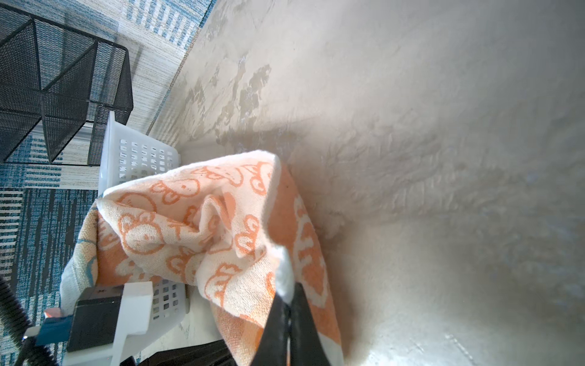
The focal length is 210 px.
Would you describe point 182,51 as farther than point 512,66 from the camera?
Yes

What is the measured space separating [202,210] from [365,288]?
153 mm

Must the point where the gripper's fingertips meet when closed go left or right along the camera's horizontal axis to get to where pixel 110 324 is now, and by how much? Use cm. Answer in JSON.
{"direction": "left", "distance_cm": 12.7}

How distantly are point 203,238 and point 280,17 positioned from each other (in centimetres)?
21.6

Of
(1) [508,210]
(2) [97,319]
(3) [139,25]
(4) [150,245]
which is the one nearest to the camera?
(1) [508,210]

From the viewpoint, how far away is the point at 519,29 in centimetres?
8.9

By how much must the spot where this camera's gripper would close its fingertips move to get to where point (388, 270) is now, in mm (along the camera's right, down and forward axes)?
(59, -1, 26)

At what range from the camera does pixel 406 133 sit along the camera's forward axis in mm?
117

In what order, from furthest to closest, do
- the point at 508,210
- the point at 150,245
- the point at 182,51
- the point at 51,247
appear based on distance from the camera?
the point at 51,247
the point at 182,51
the point at 150,245
the point at 508,210

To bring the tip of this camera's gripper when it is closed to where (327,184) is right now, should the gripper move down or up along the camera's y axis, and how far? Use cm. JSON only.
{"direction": "up", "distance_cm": 4.7}

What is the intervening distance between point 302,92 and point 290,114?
0.066ft

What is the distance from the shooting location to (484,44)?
0.096 meters

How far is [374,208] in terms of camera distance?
0.421 ft

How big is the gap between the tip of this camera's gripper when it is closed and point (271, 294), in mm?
39

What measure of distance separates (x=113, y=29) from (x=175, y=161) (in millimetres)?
259

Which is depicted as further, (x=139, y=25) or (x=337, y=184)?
(x=139, y=25)

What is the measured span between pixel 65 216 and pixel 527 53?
87.9 cm

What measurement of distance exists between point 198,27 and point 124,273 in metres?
0.409

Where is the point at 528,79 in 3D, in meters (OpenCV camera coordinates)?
(0.100, -0.039, 0.086)

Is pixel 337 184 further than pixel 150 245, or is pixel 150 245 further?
pixel 150 245

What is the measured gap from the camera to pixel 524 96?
0.086 metres

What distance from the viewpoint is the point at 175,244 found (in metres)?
0.197

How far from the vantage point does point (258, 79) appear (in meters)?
0.224

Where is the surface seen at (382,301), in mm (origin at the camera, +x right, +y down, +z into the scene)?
(55, 67, 122)

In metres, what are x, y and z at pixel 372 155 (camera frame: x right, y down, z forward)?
(0.053, -0.015, 0.131)

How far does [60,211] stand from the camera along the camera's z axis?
1.849ft

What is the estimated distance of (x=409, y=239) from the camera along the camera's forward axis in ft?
0.374
